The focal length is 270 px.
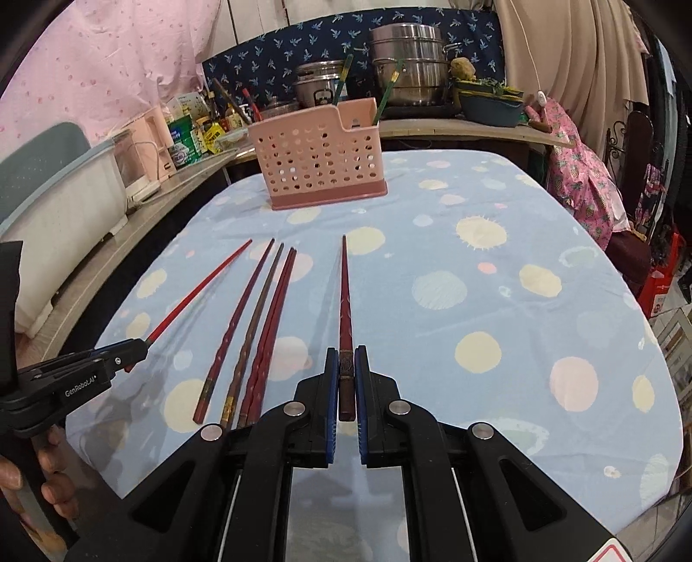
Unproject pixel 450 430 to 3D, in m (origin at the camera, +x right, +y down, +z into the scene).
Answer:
(0.029, 0.040, 0.065)

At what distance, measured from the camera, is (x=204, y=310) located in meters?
0.261

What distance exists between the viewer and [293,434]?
2.60 inches

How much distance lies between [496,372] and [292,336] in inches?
6.33

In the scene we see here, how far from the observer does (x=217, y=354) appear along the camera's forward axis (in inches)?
8.28

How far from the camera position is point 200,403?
0.176 metres

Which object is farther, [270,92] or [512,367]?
[270,92]

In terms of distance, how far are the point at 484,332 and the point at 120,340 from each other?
40.5 centimetres

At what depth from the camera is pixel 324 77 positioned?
742 mm

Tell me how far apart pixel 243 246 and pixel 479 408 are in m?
0.325

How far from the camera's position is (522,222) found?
0.908 feet

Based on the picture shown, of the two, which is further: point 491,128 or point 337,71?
point 337,71

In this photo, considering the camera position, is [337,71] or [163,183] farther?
[337,71]

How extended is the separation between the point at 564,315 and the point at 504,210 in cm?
18.1

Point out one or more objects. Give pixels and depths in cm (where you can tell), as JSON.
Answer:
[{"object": "holder", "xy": [320, 167], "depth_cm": 35.2}, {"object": "dark red chopstick", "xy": [345, 298]}]

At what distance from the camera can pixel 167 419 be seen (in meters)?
0.169

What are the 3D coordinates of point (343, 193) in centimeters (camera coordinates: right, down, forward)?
(-0.7, -14.4, 37.9)

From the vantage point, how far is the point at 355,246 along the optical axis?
29.3 cm
